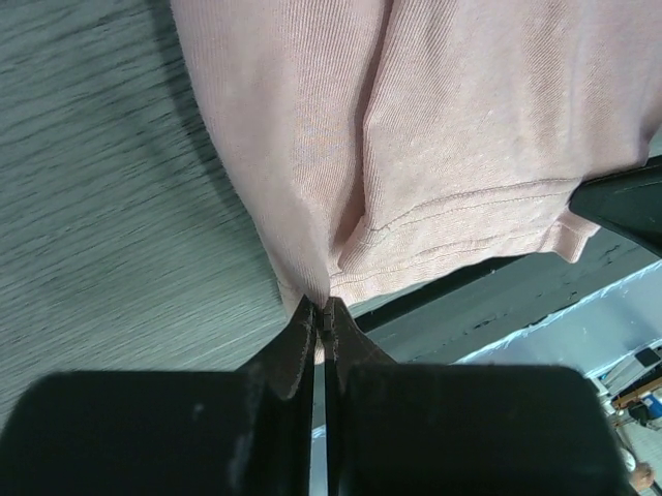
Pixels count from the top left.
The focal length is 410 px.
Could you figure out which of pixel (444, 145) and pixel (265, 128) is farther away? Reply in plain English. Pixel (444, 145) sits farther back.
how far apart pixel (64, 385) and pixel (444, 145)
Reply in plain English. approx 11.6cm
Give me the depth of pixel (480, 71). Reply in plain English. It's 11.0cm away.
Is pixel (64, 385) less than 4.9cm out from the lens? yes
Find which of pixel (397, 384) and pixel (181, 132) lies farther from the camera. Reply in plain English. Looks like pixel (181, 132).
